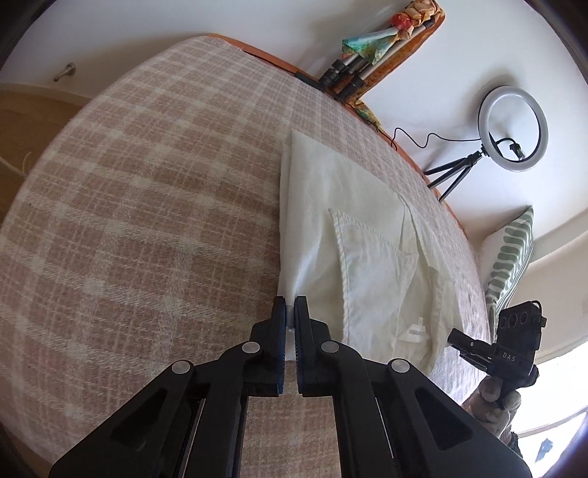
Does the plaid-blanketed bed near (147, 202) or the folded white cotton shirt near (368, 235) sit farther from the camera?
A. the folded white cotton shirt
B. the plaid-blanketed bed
A.
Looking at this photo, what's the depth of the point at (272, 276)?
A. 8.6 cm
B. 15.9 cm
B.
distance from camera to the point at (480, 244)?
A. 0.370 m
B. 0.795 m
B.
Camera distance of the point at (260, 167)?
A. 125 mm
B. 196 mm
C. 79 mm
B.
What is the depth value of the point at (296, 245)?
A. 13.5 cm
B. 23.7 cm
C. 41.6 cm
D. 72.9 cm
A.
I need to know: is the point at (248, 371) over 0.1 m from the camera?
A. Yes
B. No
B.
